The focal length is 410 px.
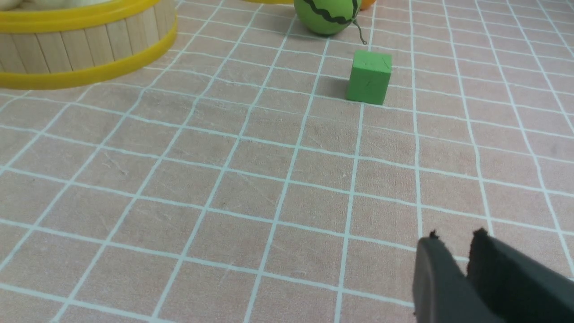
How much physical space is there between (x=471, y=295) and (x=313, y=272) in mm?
177

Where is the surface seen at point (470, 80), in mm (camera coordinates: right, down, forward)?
(187, -94, 437)

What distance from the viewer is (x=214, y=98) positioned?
38.5 centimetres

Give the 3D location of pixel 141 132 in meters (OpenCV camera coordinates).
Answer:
(-0.130, -0.031, 0.342)

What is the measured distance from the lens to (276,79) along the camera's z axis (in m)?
0.417

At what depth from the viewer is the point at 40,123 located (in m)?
0.342

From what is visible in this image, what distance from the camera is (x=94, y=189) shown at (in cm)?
29.3

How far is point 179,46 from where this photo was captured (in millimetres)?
454

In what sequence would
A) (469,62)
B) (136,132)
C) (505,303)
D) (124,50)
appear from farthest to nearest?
(469,62) → (124,50) → (136,132) → (505,303)

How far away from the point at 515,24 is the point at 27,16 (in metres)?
0.569

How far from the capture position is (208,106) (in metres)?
0.375

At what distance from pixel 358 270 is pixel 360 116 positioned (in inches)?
6.59

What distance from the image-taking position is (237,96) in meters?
0.390

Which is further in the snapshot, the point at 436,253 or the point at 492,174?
the point at 492,174

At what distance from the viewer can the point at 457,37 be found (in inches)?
20.22

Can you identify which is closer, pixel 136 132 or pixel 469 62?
pixel 136 132

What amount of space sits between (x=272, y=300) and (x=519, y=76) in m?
0.381

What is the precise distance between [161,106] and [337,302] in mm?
238

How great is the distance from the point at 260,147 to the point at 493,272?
26.1cm

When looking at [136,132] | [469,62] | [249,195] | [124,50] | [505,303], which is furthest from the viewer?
[469,62]

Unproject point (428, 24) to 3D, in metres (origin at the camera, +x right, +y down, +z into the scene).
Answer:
(0.173, -0.189, 0.536)

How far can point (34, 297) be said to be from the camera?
23.1 centimetres

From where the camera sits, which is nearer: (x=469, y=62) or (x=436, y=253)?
(x=436, y=253)
